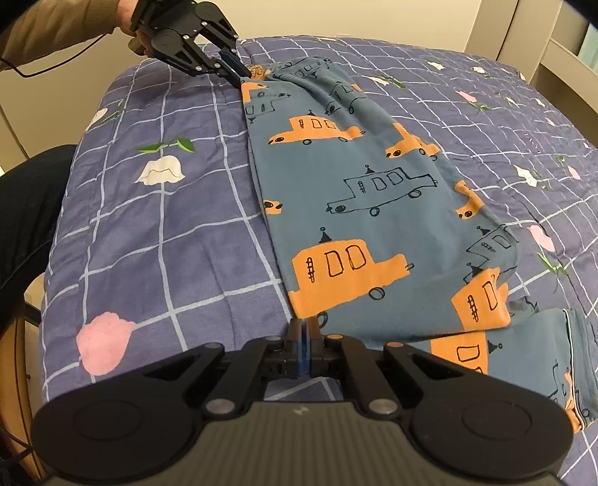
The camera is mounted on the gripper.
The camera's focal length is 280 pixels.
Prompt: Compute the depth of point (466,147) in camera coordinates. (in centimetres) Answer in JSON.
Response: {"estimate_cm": 31.5}

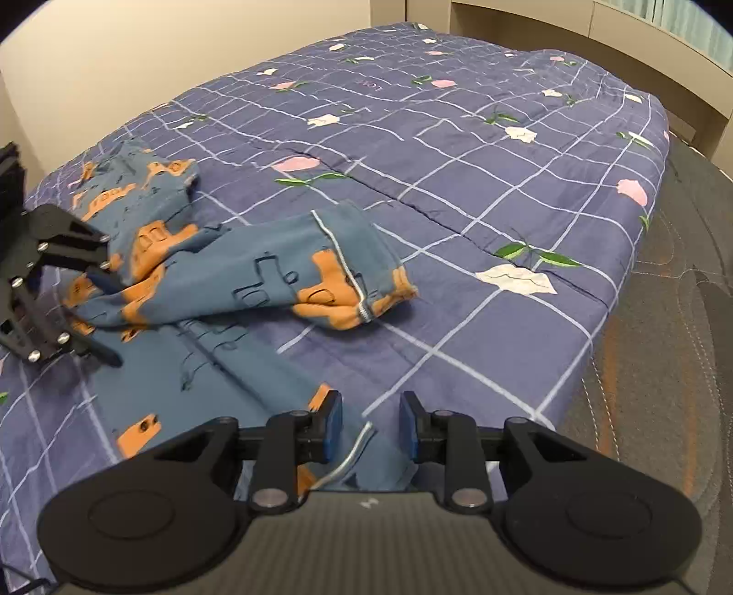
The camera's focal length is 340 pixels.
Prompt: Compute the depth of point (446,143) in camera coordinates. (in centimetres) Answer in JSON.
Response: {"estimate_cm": 34.2}

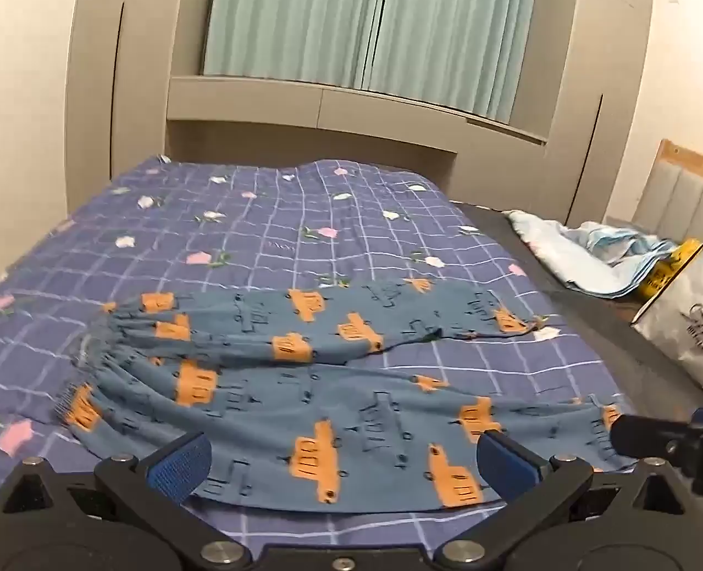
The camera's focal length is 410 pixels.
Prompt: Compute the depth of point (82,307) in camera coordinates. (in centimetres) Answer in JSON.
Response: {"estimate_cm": 48.2}

